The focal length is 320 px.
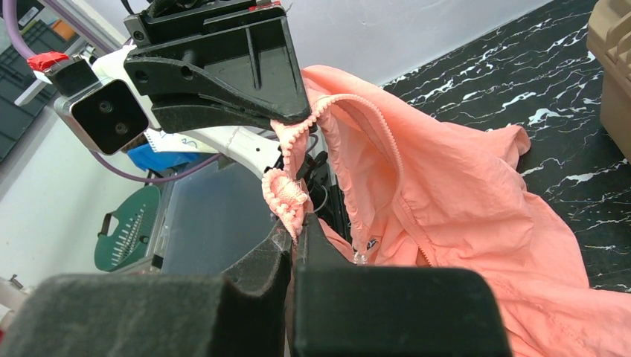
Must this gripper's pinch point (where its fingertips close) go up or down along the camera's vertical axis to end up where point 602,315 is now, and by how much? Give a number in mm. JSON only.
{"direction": "down", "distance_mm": 100}

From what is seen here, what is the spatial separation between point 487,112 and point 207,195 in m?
0.691

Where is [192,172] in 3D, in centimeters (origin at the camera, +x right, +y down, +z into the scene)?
(-37.7, -2.9, 98.2)

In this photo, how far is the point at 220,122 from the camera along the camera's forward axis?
0.677ft

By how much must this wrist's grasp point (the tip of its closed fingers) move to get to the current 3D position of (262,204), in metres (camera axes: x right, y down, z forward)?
(-0.115, 0.035, 0.588)

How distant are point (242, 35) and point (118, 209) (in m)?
1.376

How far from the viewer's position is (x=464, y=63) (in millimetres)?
651

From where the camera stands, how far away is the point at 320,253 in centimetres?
9.4

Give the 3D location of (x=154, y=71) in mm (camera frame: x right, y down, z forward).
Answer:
(-95, -65, 189)

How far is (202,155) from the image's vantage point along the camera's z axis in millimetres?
984

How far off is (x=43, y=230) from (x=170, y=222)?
159.3cm

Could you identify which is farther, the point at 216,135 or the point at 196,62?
the point at 216,135

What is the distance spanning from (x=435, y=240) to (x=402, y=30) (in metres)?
0.522

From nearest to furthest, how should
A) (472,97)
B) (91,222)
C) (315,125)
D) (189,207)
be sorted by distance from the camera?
1. (315,125)
2. (472,97)
3. (189,207)
4. (91,222)

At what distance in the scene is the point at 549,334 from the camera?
30.7 centimetres

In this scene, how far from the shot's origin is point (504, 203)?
31.5 cm

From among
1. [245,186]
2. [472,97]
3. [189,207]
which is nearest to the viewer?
[472,97]

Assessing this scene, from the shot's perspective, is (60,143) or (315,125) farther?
(60,143)

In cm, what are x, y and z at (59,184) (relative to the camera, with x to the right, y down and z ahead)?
(-166.9, 2.0, 207.8)

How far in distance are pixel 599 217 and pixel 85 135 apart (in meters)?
0.544

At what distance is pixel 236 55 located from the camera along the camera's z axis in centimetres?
19.9

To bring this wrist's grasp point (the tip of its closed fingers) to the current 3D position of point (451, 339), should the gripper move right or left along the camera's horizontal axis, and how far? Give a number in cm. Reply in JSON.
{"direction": "right", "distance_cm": 2.0}

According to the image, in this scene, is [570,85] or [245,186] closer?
[570,85]

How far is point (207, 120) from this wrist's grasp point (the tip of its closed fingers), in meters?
0.105

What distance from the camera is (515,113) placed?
533 mm

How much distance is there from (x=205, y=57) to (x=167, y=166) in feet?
2.933

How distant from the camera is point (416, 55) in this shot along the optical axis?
74.1 centimetres
